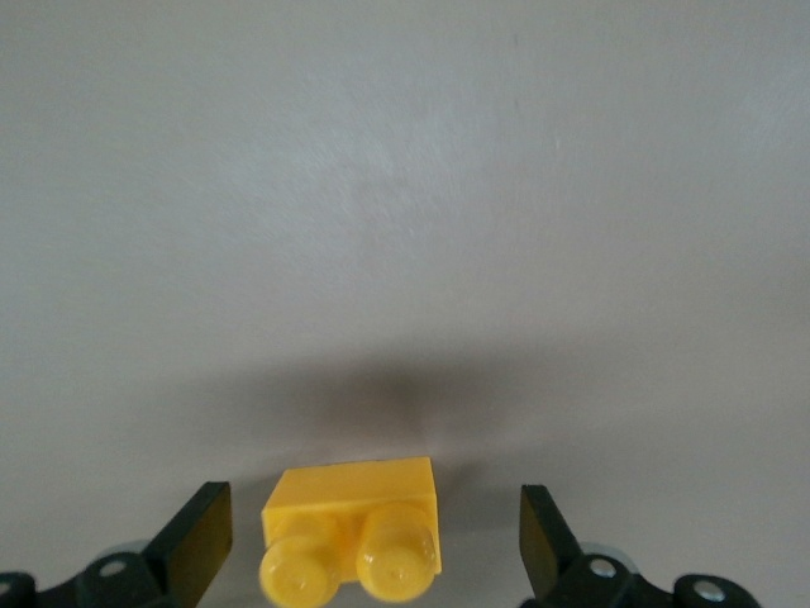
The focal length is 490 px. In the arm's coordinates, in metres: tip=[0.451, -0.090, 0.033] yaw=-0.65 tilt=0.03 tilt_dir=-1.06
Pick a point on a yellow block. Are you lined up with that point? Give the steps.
Yellow block: pixel (347, 522)
Spot straight below the gripper: (381, 447)
Gap right in the image ≈ -0.011 m
Gap up in the image ≈ -0.012 m
Image right, in the arm's axes = (cos(yaw), sin(yaw)) = (cos(-0.65), sin(-0.65)) = (0.796, -0.605)
Image up, in the arm's axes = (-sin(yaw), cos(yaw)) = (0.605, 0.796)
Move = gap right * image right + gap up * image up = -0.011 * (0.796, -0.605) + (-0.012) * (0.605, 0.796) = (-0.016, -0.003) m
Target = tip + move = (0.451, -0.090) + (-0.016, -0.003) = (0.435, -0.093) m
Length of the move = sqrt((-0.016)^2 + (-0.003)^2) = 0.016 m
Lined up (within 0.02 m)? 0.016 < 0.02, so yes
